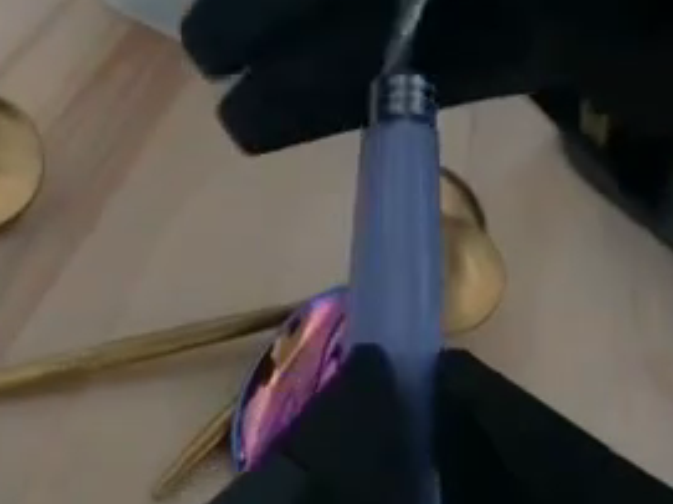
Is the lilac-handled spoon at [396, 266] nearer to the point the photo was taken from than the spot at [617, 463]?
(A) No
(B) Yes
(A) No
